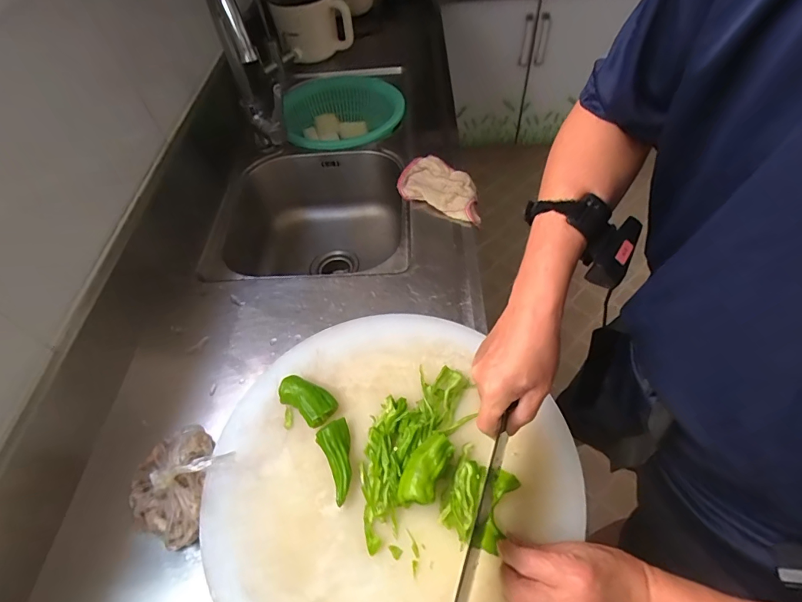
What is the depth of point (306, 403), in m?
0.505
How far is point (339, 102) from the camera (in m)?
1.021
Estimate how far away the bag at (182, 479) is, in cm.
47.3
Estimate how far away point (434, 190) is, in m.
0.790
